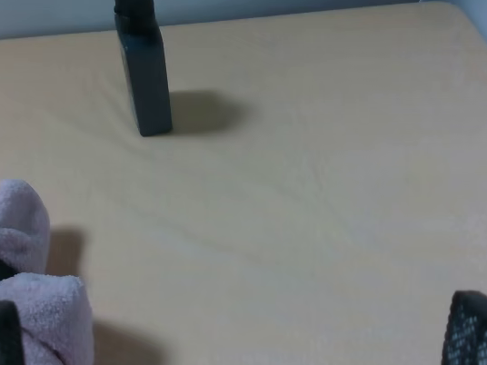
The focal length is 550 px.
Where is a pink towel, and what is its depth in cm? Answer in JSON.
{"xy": [5, 227], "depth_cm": 38.3}
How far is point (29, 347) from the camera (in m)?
0.322
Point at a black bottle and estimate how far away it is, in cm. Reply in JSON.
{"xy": [137, 27], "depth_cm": 46.2}
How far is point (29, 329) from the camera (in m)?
0.325
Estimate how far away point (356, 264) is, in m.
0.431
